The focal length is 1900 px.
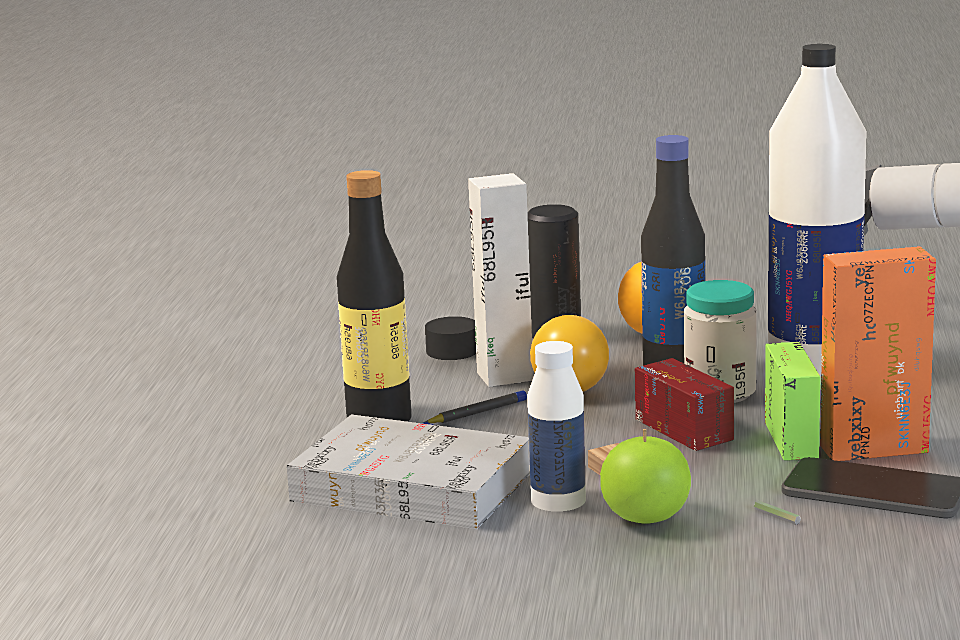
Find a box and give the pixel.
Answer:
(877, 353)

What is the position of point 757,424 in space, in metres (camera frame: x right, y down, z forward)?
(0.248, 0.093, 1.697)

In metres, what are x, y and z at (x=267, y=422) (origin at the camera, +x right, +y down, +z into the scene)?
(-0.196, 0.094, 1.751)

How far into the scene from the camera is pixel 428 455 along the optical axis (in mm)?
1580

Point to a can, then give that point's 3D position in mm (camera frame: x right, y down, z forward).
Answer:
(553, 263), at (73, -56, 1883)

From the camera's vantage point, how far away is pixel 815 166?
1713 millimetres

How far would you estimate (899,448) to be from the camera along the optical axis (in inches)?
63.61

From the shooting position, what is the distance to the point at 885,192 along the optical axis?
1.857 m

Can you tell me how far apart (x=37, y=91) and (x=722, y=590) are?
210.5cm

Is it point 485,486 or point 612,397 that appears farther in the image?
point 612,397

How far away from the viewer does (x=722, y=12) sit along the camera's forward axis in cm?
362.1

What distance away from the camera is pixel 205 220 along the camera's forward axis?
2404 mm

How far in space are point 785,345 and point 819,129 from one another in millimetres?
201

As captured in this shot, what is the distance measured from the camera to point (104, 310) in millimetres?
2080

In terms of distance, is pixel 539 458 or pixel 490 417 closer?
pixel 539 458

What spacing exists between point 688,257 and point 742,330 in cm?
8.9

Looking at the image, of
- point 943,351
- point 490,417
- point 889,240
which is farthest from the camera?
point 889,240

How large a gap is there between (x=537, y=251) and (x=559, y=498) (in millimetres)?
407

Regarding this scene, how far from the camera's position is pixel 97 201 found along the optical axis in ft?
8.244
